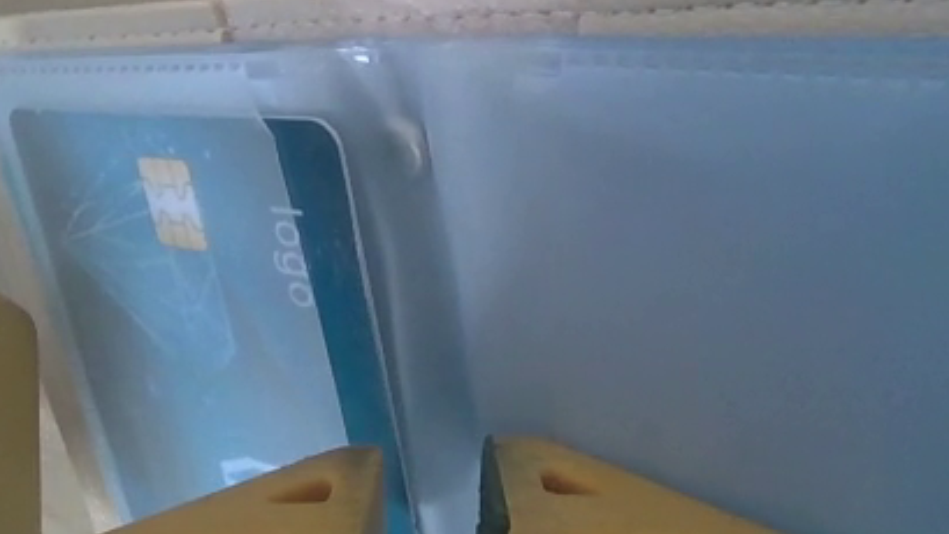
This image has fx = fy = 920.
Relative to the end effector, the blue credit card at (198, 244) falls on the left.
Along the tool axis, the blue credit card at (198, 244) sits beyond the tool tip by 1.9 centimetres.
